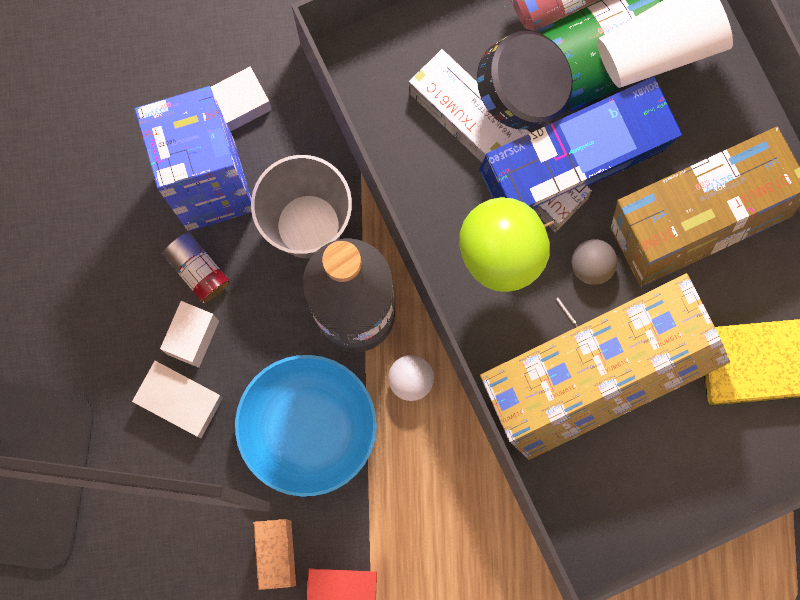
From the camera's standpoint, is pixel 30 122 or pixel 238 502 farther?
pixel 30 122

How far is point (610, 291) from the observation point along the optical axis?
1648 millimetres

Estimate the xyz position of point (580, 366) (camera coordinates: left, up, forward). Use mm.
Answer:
(-161, -59, 1540)

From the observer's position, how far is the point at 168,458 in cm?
163.3

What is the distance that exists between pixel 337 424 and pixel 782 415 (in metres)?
0.420

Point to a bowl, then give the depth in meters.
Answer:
[305, 425], 1.632 meters

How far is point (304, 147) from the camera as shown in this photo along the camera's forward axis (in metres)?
1.675

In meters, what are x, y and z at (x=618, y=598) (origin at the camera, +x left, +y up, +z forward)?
(-0.203, -0.278, 1.608)

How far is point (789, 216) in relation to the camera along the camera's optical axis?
1.643 m

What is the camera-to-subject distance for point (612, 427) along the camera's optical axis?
5.344 ft

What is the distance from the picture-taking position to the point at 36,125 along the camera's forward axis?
1.681 m

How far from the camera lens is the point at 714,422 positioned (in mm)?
1628

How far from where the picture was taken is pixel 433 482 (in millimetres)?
1626

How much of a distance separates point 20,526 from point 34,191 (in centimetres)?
32.2

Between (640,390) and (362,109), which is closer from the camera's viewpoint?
(640,390)

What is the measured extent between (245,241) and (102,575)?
34.3 centimetres

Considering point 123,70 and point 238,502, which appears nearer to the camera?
point 238,502

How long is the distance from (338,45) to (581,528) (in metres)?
0.521
